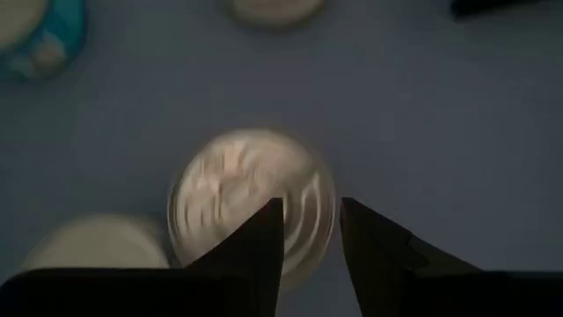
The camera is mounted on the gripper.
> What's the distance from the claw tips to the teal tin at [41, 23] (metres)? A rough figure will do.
0.20 m.
